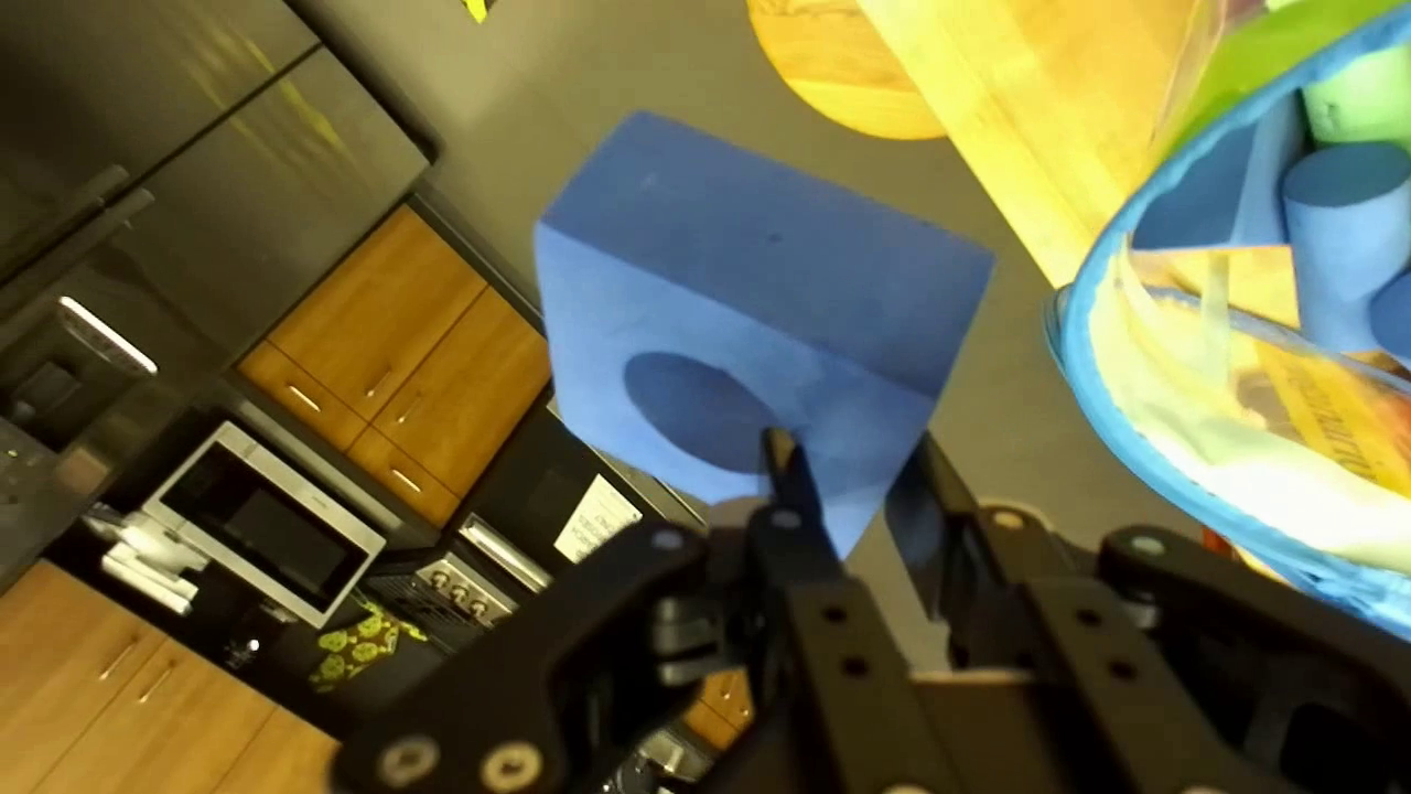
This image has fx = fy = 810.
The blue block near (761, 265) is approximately 80 mm in width.
